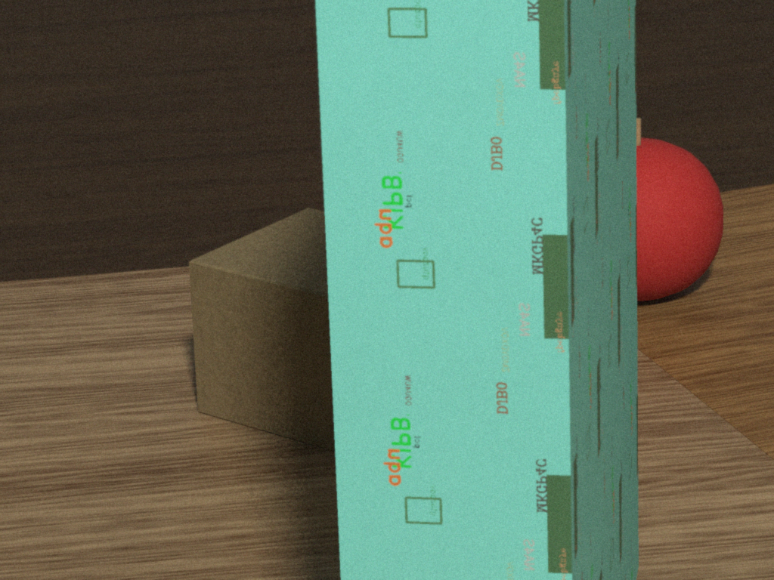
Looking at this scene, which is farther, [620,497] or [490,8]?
[620,497]

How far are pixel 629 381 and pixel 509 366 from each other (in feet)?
0.60

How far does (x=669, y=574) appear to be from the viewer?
965 millimetres

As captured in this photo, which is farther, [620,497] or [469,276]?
[620,497]

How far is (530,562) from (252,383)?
333 mm

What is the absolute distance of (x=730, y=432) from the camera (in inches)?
41.97

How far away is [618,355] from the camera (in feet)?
2.87

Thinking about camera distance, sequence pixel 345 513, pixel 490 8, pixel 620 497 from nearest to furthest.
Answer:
pixel 490 8
pixel 345 513
pixel 620 497

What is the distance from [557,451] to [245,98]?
369.3 cm

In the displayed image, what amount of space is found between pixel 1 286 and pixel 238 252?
0.571 ft

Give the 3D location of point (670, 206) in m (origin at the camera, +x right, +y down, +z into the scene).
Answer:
(0.106, -0.031, 1.151)

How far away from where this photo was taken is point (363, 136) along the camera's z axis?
2.366ft

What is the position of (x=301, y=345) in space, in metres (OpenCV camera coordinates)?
(-0.029, 0.019, 1.055)

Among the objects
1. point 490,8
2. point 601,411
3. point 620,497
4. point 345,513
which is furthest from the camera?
point 620,497

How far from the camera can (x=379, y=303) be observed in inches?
28.97

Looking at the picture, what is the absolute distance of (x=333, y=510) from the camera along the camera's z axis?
40.07 inches

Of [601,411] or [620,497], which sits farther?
[620,497]

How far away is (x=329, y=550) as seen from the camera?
3.246 feet

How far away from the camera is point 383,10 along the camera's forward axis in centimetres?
70.9

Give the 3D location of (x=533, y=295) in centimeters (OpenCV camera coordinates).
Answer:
(3.5, 0.1, 72.9)

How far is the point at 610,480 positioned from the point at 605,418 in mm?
27

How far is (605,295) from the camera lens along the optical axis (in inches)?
32.61

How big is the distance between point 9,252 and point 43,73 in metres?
0.77
